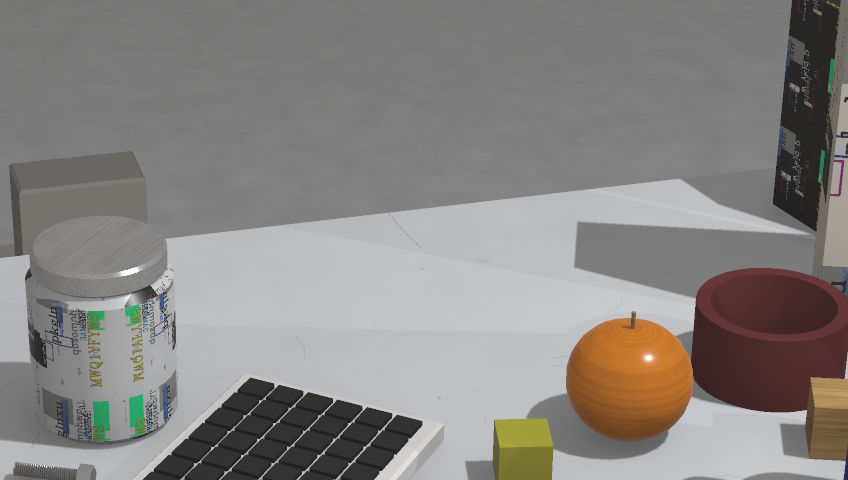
The camera sees the jar at pixel (102,329) at a depth of 1.30 m.
From the viewpoint of this photo, the cube at pixel (522,449) is 1.29 m away.
The range from the camera to the bolt at pixel (54,472) is 1.30 m.
The picture puts the surface at (488,387) at a depth of 1.41 m.
Of the surface at (420,54) and the surface at (234,467), nearest the camera position is the surface at (234,467).
Measured from the camera, the surface at (838,311) is 1.40 m away.
